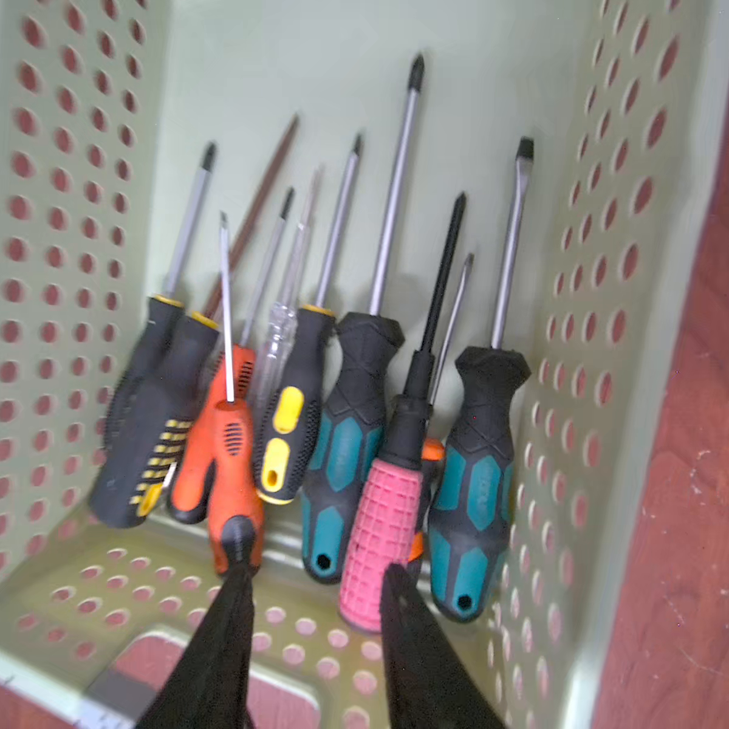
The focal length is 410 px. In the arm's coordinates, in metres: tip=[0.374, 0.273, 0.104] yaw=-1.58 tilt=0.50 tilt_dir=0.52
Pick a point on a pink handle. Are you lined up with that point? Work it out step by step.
Pink handle: pixel (378, 530)
Where the gripper would land: (370, 503)
Error right in the picture ≈ 0.003 m
Error up in the picture ≈ -0.009 m
Picture right, in the arm's axes = (cos(yaw), sin(yaw)) = (cos(-1.58), sin(-1.58)) = (-0.009, -1.000)
Picture up, in the arm's axes = (-sin(yaw), cos(yaw)) = (1.000, -0.009)
Move = error right * picture right + error up * picture up = 0.003 * (-0.009, -1.000) + (-0.009) * (1.000, -0.009) = (-0.009, -0.003) m
New position = tip + move = (0.374, 0.273) + (-0.009, -0.003) = (0.365, 0.270) m
Length of the move = sqrt((-0.009)^2 + (-0.003)^2) = 0.009 m
Lined up (within 0.02 m)? 0.009 < 0.02, so yes
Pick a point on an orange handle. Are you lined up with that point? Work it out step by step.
Orange handle: pixel (226, 454)
Where the gripper would land: (370, 503)
Error right in the picture ≈ -0.065 m
Error up in the picture ≈ 0.009 m
Picture right, in the arm's axes = (cos(yaw), sin(yaw)) = (cos(-1.58), sin(-1.58)) = (-0.009, -1.000)
Picture up, in the arm's axes = (-sin(yaw), cos(yaw)) = (1.000, -0.009)
Move = error right * picture right + error up * picture up = -0.065 * (-0.009, -1.000) + 0.009 * (1.000, -0.009) = (0.010, 0.065) m
New position = tip + move = (0.374, 0.273) + (0.010, 0.065) = (0.384, 0.338) m
Length of the move = sqrt(0.010^2 + 0.065^2) = 0.066 m
Lined up (within 0.02 m)? 0.066 >= 0.02, so no
